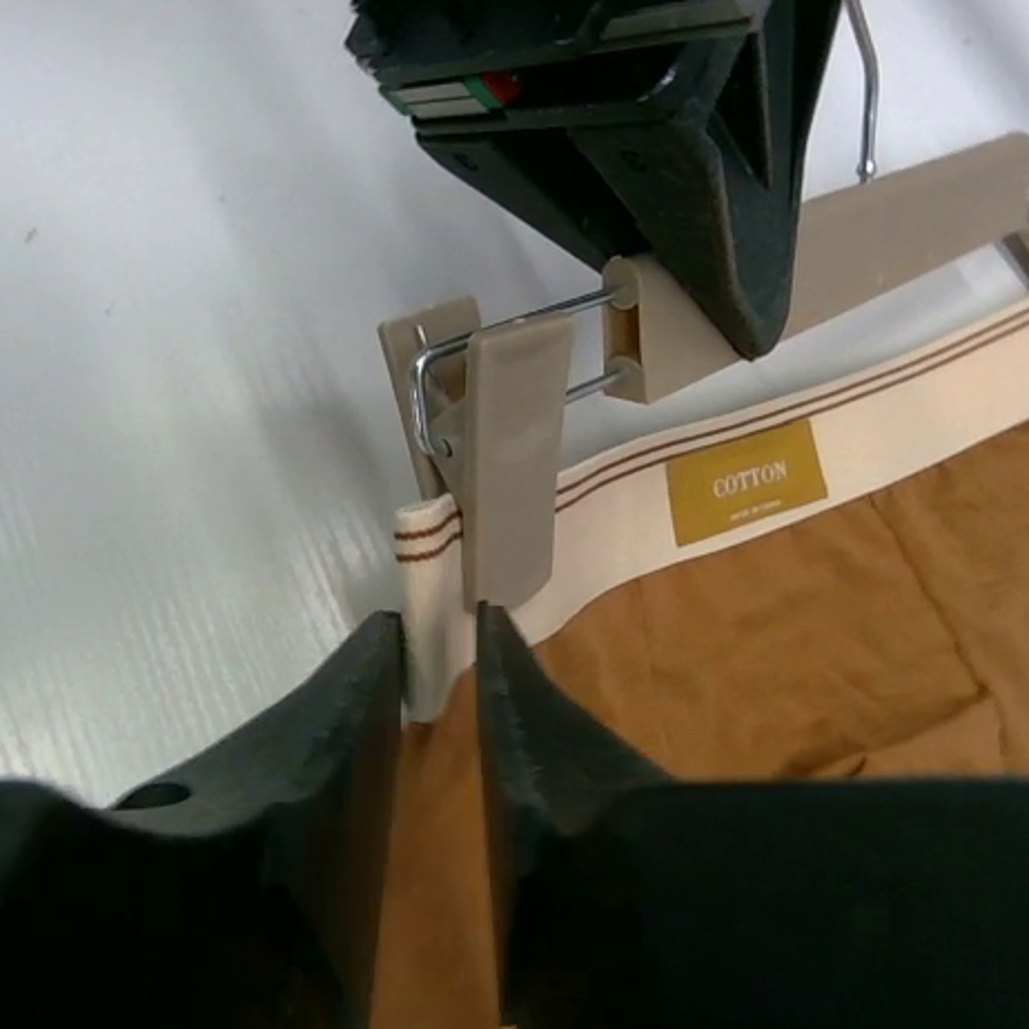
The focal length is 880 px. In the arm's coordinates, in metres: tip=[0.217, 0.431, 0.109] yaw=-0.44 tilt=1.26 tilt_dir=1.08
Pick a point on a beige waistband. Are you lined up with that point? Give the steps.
Beige waistband: at (880, 424)
Spot straight below the gripper: (423, 653)
Gap right in the image ≈ 0.147 m
Gap up in the image ≈ 0.088 m
Image right, in the arm's axes = (cos(yaw), sin(yaw)) = (cos(-0.44), sin(-0.44)) = (0.905, -0.426)
Image up, in the arm's axes = (-sin(yaw), cos(yaw)) = (0.426, 0.905)
Move = gap right × image right + gap up × image up = 0.147 × (0.905, -0.426) + 0.088 × (0.426, 0.905) = (0.171, 0.017) m
Target = tip + move = (0.217, 0.431) + (0.171, 0.017) = (0.388, 0.448) m
Length of the move = √(0.171² + 0.017²) = 0.172 m
Lined up (within 0.02 m)? 0.172 ≥ 0.02, so no
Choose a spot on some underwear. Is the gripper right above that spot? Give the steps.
Underwear: at (900, 569)
Spot straight below the gripper: (423, 653)
Gap right in the image ≈ 0.148 m
Gap up in the image ≈ 0.043 m
Image right, in the arm's axes = (cos(yaw), sin(yaw)) = (cos(-0.44), sin(-0.44)) = (0.905, -0.426)
Image up, in the arm's axes = (-sin(yaw), cos(yaw)) = (0.426, 0.905)
Move = gap right × image right + gap up × image up = 0.148 × (0.905, -0.426) + 0.043 × (0.426, 0.905) = (0.152, -0.024) m
Target = tip + move = (0.217, 0.431) + (0.152, -0.024) = (0.369, 0.407) m
Length of the move = √(0.152² + (-0.024)²) = 0.154 m
Lined up (within 0.02 m)? 0.154 ≥ 0.02, so no
